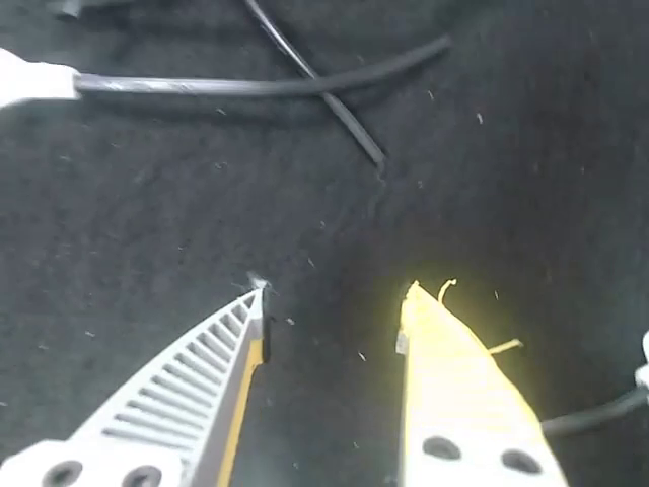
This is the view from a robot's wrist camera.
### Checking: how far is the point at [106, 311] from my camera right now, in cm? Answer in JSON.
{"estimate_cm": 16.0}

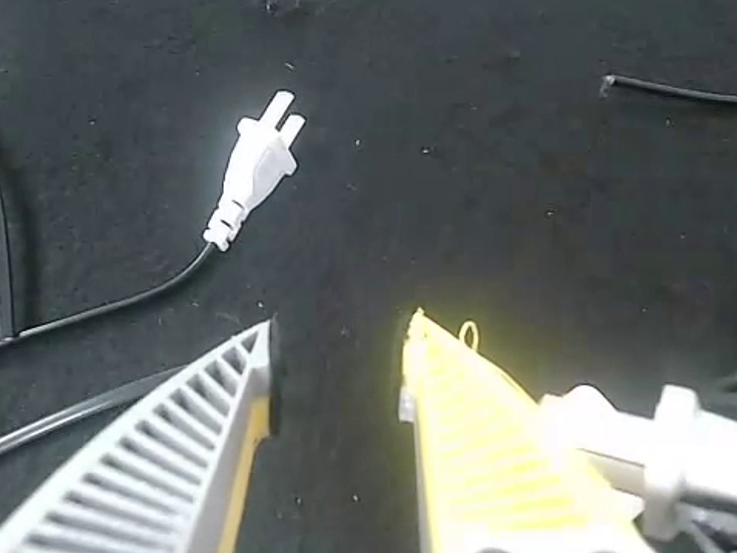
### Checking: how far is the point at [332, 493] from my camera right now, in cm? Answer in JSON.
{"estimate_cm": 18.1}

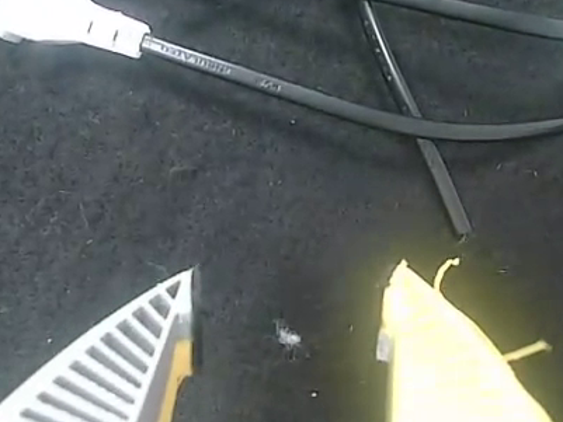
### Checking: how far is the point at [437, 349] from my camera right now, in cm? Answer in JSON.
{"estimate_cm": 10.5}

